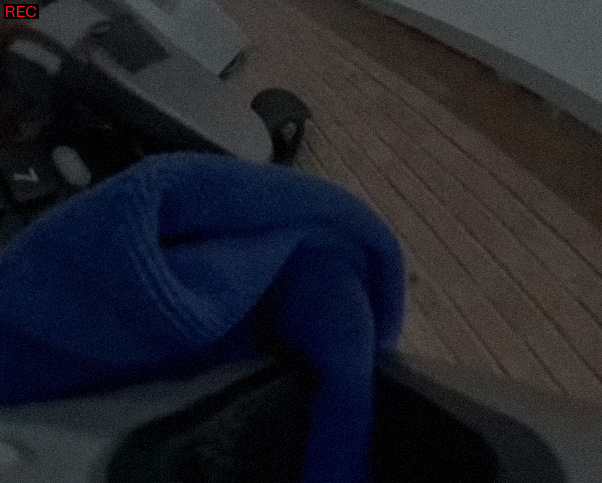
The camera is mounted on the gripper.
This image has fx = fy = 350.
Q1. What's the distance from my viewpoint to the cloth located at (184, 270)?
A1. ~91 millimetres

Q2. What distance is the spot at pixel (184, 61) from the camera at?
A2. ~123 millimetres

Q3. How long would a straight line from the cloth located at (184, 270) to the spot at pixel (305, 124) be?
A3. ~1118 millimetres

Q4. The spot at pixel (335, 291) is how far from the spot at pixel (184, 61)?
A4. ~101 millimetres

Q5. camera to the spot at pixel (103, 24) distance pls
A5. ~111 millimetres

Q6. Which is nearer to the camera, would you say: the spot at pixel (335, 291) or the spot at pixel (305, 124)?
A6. The spot at pixel (335, 291)

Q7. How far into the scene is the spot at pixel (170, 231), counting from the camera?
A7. ~93 millimetres

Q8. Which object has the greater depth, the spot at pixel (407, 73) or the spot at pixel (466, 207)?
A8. The spot at pixel (407, 73)

